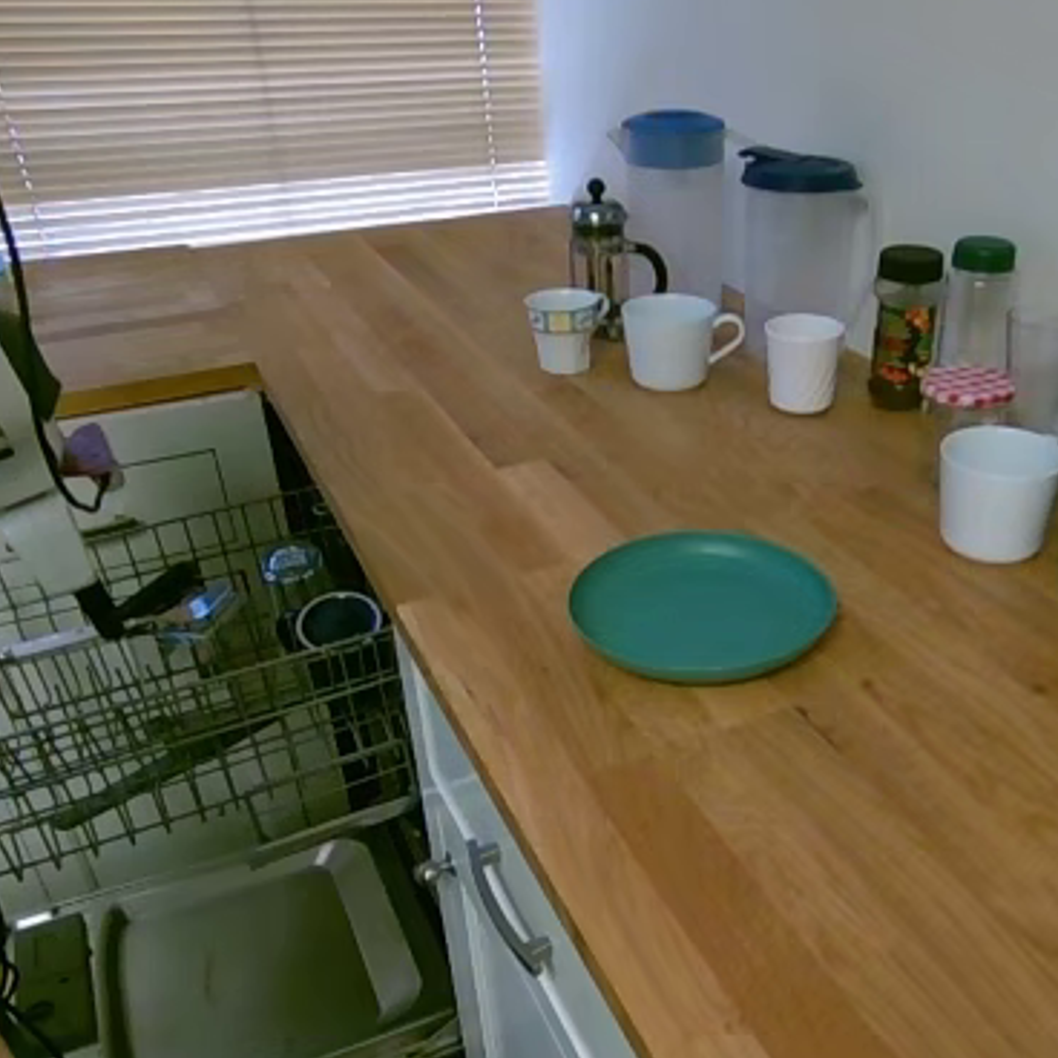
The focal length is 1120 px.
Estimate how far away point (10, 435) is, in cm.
78.8
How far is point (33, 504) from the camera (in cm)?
84.6
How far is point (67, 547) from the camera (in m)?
0.864
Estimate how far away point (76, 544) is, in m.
0.867
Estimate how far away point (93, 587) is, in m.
0.972
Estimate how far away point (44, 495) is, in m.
0.851
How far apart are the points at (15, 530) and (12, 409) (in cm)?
11.5
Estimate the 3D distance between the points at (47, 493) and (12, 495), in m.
0.023
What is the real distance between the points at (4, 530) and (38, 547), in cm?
2.6
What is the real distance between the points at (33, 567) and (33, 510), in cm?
4.5
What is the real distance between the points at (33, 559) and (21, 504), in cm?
4.2
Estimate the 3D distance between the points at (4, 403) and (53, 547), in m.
0.135
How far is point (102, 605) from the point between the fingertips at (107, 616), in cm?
2.5
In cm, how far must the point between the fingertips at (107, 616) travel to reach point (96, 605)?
2.7
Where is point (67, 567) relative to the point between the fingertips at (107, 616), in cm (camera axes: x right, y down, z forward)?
4.2, -3.8, -13.9
